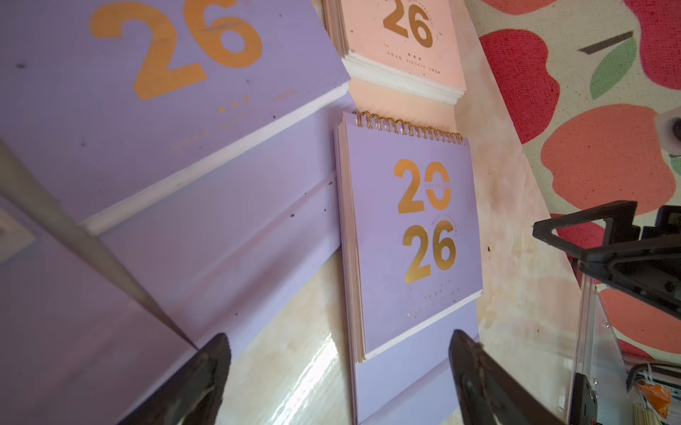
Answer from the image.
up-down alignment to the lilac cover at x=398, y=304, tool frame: Down 4 cm.
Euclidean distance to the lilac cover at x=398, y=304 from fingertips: 8 cm.
